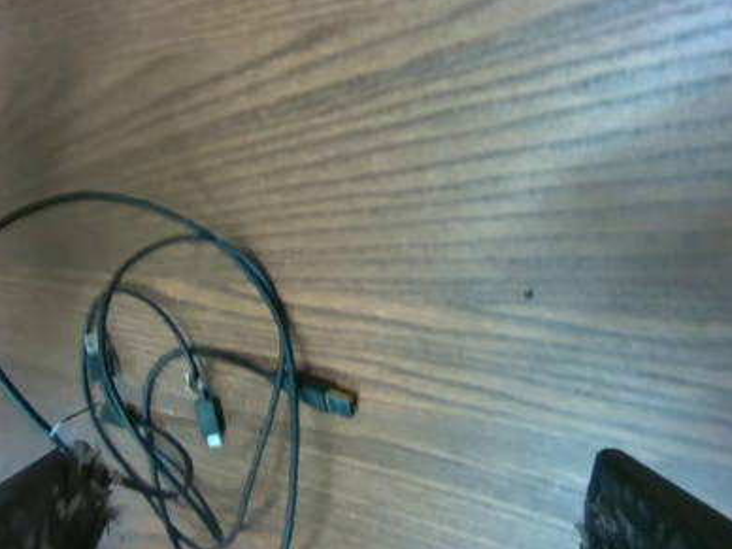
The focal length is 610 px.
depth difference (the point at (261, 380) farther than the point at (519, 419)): 6.9 centimetres.
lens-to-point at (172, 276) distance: 34.3 centimetres.
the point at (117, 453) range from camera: 40.7 centimetres.
